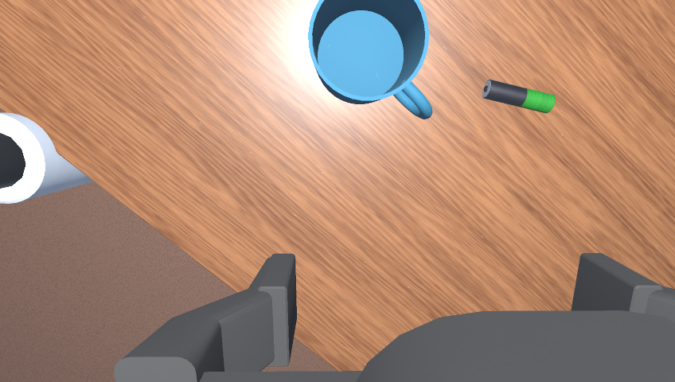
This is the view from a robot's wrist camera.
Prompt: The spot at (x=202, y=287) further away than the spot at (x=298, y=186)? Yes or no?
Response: yes

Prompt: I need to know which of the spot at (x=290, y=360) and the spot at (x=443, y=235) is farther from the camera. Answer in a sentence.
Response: Depth comparison of the spot at (x=290, y=360) and the spot at (x=443, y=235): the farther is the spot at (x=290, y=360).

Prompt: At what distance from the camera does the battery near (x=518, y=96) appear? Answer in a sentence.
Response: Relative to the camera, the battery near (x=518, y=96) sits at a depth of 347 mm.

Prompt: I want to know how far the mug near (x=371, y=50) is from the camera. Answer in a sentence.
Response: The mug near (x=371, y=50) lies at roughly 351 mm from the camera.

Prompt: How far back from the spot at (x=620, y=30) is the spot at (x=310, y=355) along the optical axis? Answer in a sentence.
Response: The range offset of the spot at (x=310, y=355) beyond the spot at (x=620, y=30) is 825 mm.

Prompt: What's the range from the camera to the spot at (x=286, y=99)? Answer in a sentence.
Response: From the viewpoint of this photo, the spot at (x=286, y=99) is 364 mm away.

